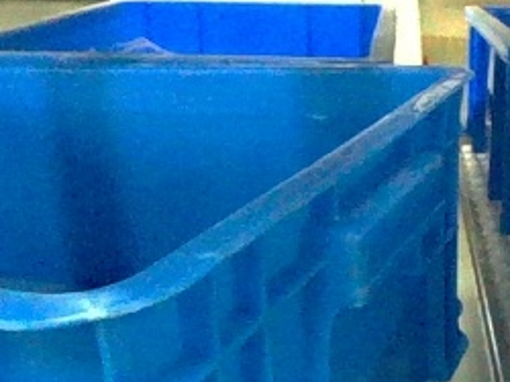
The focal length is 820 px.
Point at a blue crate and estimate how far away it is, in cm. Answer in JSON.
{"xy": [62, 376], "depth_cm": 18.2}
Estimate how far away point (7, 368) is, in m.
0.185
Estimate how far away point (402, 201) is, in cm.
30.6
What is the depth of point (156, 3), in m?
1.000
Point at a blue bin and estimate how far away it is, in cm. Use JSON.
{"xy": [121, 19], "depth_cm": 95.9}
